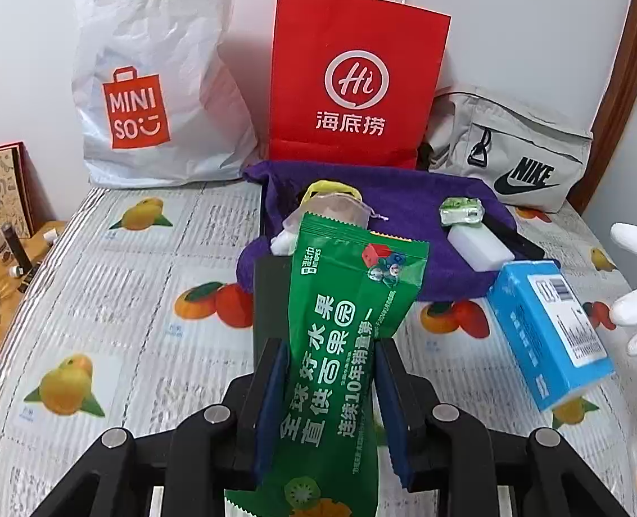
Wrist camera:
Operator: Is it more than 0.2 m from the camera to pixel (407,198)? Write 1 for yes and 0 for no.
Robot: 1
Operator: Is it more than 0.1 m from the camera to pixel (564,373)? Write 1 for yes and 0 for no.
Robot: 1
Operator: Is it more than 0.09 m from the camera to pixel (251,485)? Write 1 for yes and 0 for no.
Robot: 0
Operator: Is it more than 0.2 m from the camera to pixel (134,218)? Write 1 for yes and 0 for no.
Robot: 1
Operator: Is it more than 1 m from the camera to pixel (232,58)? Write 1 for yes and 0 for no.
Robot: 0
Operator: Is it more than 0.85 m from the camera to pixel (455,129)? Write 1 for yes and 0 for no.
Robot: 0
